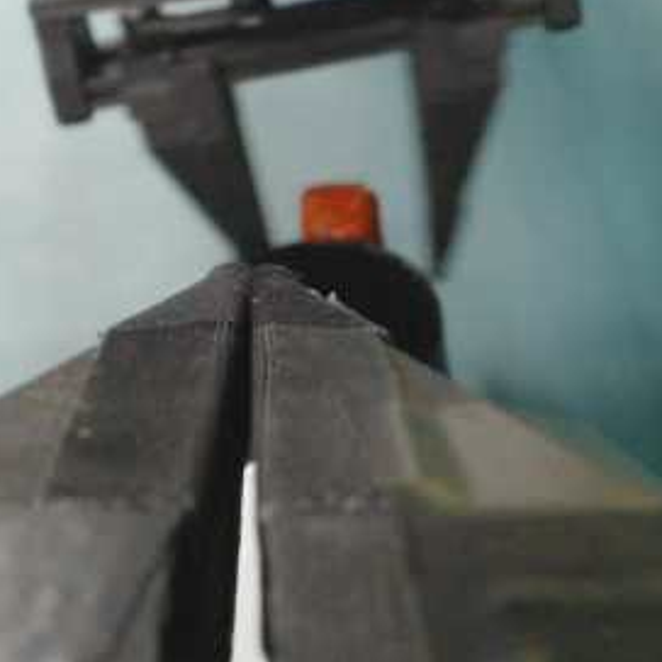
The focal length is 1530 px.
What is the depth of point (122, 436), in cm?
7.9
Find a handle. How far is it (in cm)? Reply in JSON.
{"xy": [339, 208], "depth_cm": 43.6}
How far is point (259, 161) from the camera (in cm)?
55.9
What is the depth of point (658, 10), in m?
0.58
